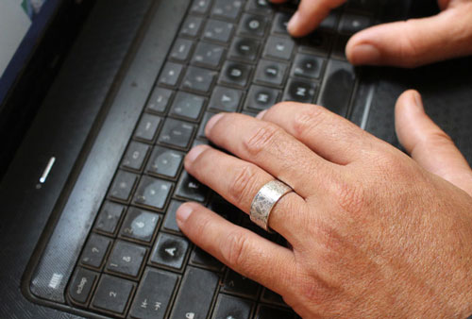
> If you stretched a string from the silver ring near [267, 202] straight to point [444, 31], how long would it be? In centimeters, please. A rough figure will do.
Around 13 cm
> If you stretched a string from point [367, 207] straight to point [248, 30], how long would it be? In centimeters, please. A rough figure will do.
Around 12 cm
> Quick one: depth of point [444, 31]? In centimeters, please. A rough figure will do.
Around 35 cm
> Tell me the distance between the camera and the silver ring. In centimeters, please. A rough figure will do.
Around 31 cm
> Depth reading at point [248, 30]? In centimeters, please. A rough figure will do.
Around 36 cm
